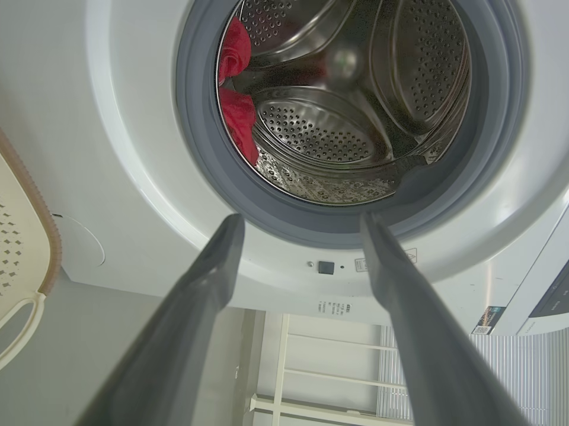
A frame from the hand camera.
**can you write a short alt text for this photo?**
a gripper reaches toward an open washing machine with red fabric inside its metal drum.

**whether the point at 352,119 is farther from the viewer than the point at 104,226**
Yes.

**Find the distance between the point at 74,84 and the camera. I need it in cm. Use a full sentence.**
Looking through the camera, the point at 74,84 is about 31.2 cm away.

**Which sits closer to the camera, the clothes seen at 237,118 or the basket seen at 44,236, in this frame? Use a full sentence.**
When the clothes seen at 237,118 and the basket seen at 44,236 are compared by distance to the camera, the closer is the basket.

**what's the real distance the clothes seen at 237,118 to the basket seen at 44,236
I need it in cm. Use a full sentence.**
The segment joining the clothes seen at 237,118 and the basket seen at 44,236 has a length of 29.3 cm.

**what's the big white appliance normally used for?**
washing clothes

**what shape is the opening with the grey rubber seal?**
the opening is round.

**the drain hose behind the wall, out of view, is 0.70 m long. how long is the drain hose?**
0.70 m

